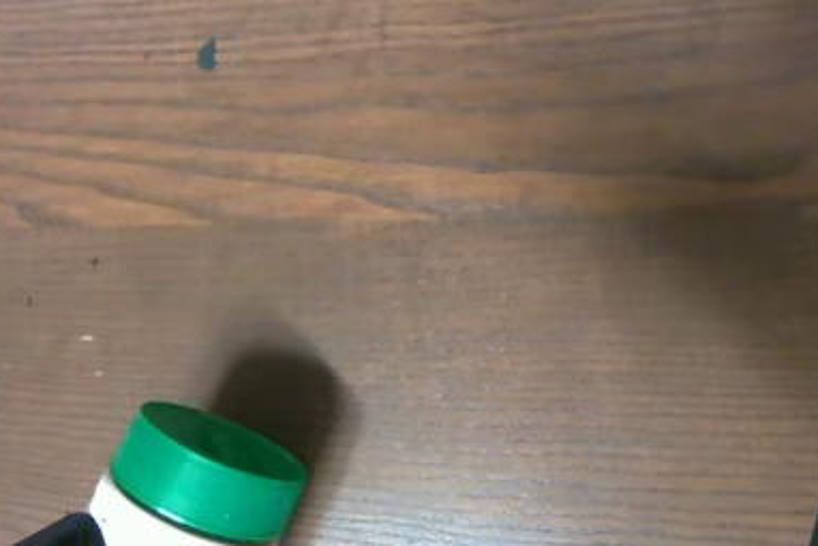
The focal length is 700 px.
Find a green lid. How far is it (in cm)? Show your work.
Pixel: (198, 465)
Opposite edges: (126, 432), (289, 514)
Apparent size = √((289 - 126)² + (514 - 432)²) = 182 px
Actual size ≈ 6.3 cm
Depth = focal length × actual size / apparent size = 700 × 6.3 / 182 = 24.2 cm
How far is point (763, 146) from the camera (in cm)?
26.6
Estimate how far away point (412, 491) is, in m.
0.273
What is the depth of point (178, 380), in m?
0.302
